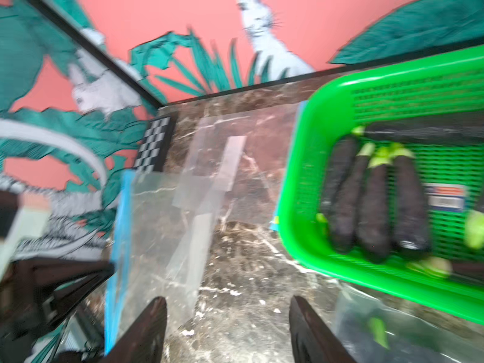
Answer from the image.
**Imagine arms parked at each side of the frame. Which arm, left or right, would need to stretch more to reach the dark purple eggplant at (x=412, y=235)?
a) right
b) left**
b) left

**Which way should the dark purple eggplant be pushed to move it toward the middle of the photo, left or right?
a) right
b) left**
b) left

